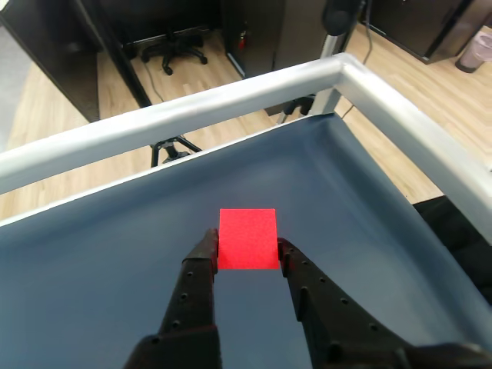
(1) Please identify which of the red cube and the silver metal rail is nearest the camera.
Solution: the red cube
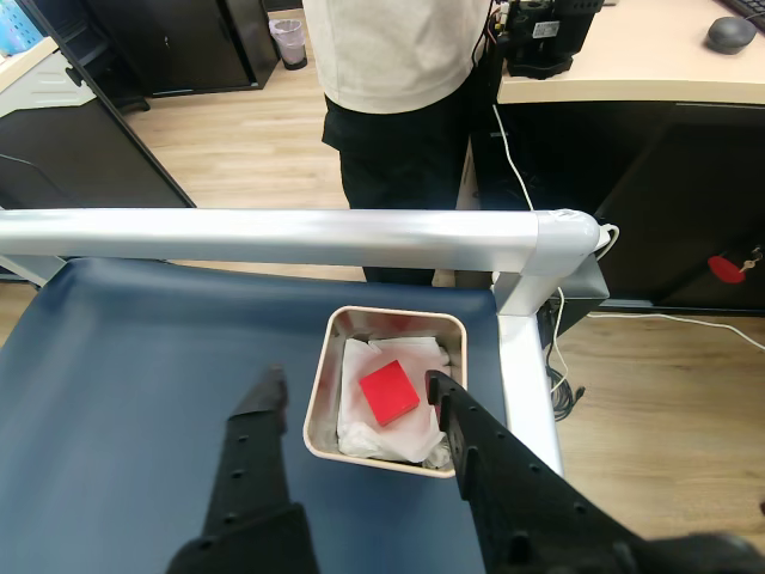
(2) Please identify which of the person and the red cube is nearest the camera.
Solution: the red cube
